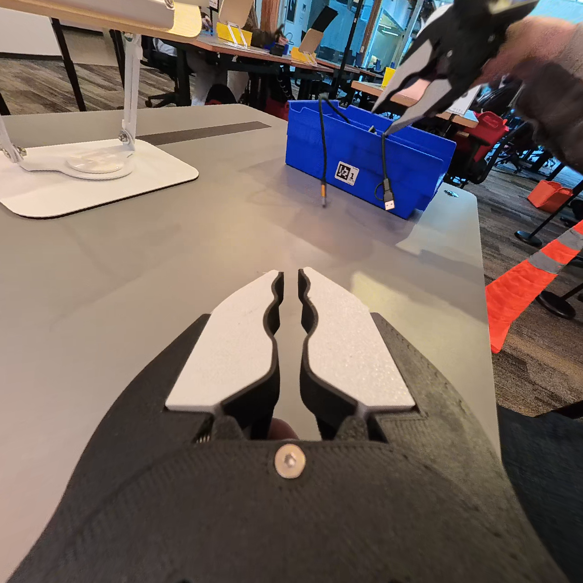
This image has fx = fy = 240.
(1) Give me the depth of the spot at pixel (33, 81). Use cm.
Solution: About 255.7 cm from the camera.
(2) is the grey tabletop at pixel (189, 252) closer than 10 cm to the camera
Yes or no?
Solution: no
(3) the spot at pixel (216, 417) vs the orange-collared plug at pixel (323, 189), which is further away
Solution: The orange-collared plug at pixel (323, 189), it's more distant.
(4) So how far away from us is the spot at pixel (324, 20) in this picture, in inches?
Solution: The spot at pixel (324, 20) sits about 107.0 in away.
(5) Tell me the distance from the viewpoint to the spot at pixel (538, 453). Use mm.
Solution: Estimated at 234 mm.
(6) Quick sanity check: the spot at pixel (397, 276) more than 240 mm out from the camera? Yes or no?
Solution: yes
